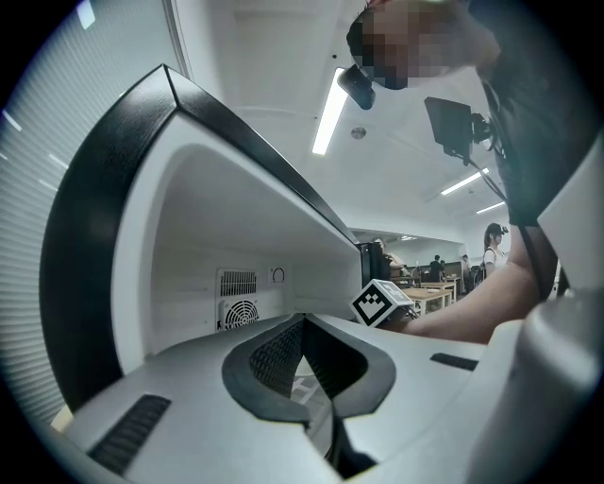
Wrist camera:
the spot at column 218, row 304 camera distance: 0.233m
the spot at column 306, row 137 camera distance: 2.164m
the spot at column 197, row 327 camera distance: 0.191m
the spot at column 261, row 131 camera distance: 2.023m
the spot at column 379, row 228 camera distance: 3.159m
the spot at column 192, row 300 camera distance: 0.194m
